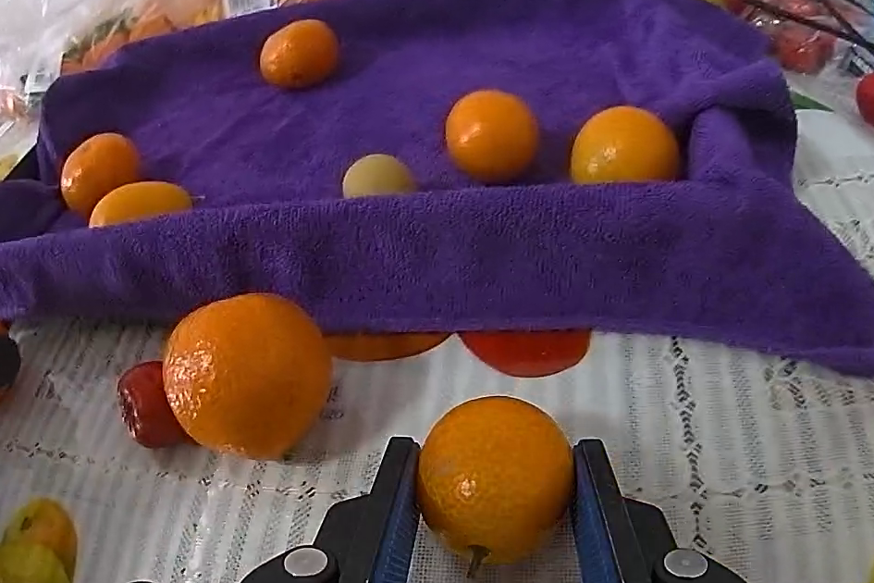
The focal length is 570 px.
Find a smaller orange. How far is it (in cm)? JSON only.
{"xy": [301, 54], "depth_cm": 25.4}
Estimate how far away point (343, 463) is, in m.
0.136
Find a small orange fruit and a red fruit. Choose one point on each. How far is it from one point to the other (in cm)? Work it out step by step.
Small orange fruit: pixel (492, 133), depth: about 17.9 cm
Red fruit: pixel (148, 414), depth: about 12.8 cm
Offset in the image plane: about 12.4 cm
Depth offset = 17.9 - 12.8 = 5.1 cm
Total distance = sqrt(offset in the image plane^2 + depth offset^2) = sqrt(12.4^2 + 5.1^2) = 13.4 cm
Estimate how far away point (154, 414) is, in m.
0.129
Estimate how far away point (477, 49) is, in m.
0.279
